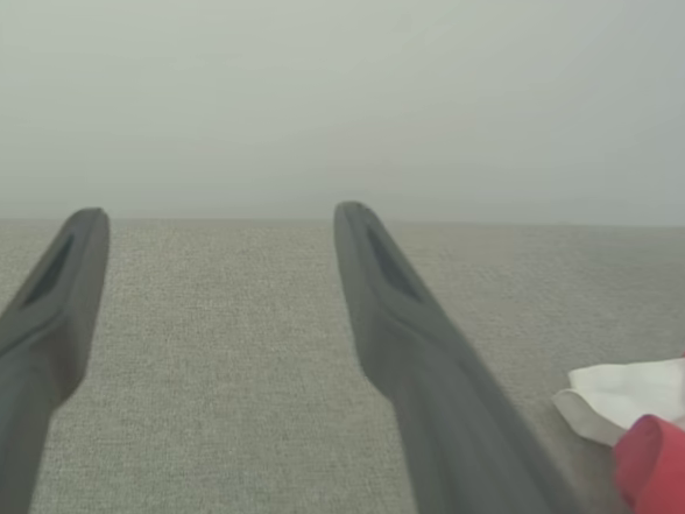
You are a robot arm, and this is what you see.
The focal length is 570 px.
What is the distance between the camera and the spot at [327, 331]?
Roughly 34.6 cm
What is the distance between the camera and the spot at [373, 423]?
Roughly 29.4 cm
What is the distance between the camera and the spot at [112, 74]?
Roughly 51.1 cm
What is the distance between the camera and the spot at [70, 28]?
Roughly 48.0 cm
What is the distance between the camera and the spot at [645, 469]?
Roughly 21.6 cm
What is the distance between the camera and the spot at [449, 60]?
Roughly 59.3 cm
